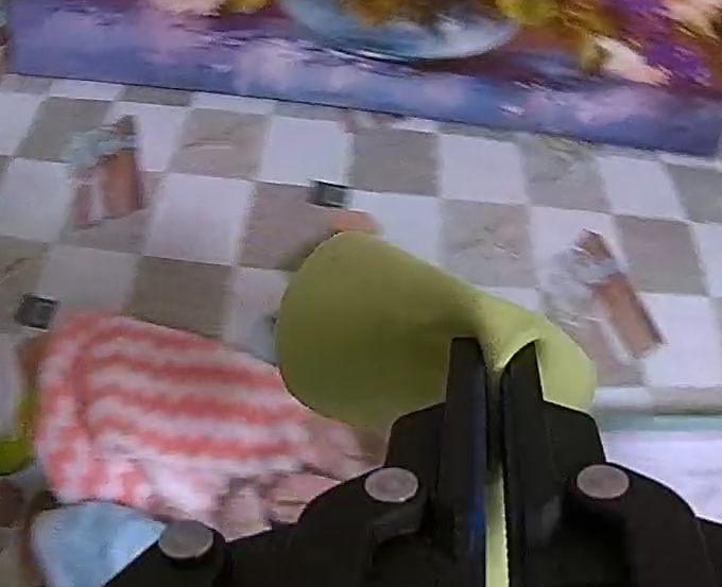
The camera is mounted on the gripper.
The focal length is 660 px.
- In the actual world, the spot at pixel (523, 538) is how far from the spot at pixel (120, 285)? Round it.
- roughly 13 inches
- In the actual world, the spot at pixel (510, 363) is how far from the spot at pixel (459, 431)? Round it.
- roughly 1 inch
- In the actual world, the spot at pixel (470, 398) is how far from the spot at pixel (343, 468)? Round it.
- roughly 8 inches
